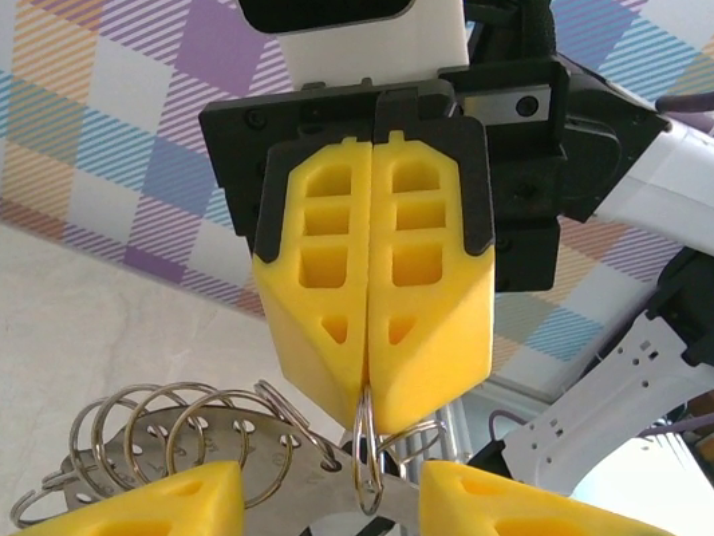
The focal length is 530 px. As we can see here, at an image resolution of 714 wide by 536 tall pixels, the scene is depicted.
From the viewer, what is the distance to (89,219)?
70.9 centimetres

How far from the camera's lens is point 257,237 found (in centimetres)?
11.4

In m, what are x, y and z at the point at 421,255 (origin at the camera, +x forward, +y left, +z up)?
(0.108, -0.013, 0.003)

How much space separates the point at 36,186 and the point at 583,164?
69.7cm

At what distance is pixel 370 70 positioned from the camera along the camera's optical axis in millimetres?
150

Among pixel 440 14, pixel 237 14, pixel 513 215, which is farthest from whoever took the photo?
pixel 237 14

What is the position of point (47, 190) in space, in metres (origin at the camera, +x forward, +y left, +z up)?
(0.685, 0.416, 0.104)

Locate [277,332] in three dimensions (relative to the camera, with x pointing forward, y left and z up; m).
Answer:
(0.112, 0.017, -0.014)

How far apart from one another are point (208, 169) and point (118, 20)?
7.51 inches

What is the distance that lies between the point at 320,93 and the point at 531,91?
58 mm

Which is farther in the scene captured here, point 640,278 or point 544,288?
point 640,278

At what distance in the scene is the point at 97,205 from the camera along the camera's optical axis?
69.9 centimetres

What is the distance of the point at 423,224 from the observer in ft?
0.378

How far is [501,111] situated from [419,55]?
2.8cm

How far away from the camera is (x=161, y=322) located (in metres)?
0.633

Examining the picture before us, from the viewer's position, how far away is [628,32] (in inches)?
23.50

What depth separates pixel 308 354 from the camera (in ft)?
0.334

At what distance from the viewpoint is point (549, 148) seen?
15.9 centimetres

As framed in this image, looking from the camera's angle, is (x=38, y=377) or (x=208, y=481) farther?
(x=38, y=377)

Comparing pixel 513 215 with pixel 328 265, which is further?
pixel 513 215

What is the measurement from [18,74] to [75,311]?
28.9 cm

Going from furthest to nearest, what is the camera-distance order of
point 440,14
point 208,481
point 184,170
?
point 184,170
point 440,14
point 208,481

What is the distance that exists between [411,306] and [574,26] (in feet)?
1.982
